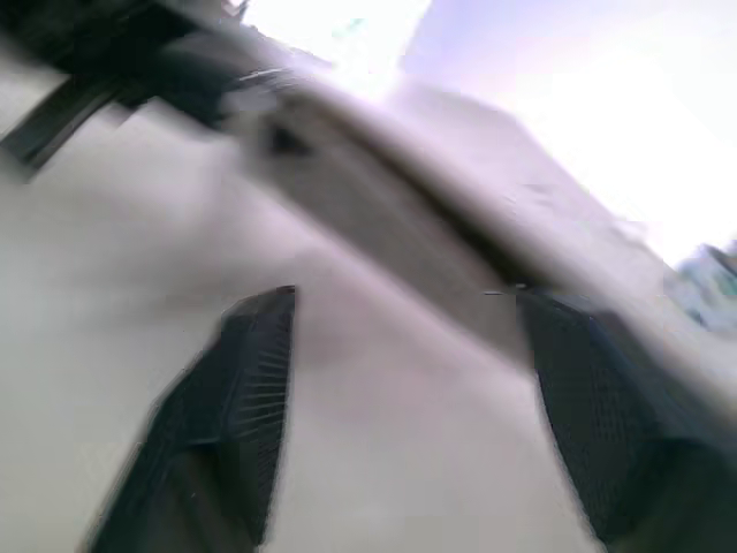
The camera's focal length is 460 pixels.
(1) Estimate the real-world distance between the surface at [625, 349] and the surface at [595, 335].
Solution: 4 mm
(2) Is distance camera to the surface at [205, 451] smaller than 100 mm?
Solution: yes
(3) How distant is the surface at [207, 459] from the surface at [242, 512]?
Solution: 12 mm
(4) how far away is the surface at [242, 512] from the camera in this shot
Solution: 65 mm
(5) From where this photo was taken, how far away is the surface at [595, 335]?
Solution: 70 mm
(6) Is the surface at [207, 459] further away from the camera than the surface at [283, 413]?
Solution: no
